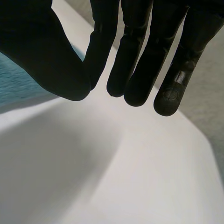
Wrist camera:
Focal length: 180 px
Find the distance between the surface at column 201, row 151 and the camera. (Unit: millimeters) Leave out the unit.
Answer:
525
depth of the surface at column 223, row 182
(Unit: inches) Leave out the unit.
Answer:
27.5
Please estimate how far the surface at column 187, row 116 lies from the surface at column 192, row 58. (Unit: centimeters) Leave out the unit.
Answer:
58.0
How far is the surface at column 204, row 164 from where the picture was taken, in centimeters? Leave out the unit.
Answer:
47.9
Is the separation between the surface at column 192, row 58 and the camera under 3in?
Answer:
No
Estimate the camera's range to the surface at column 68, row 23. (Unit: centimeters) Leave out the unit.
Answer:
54.7
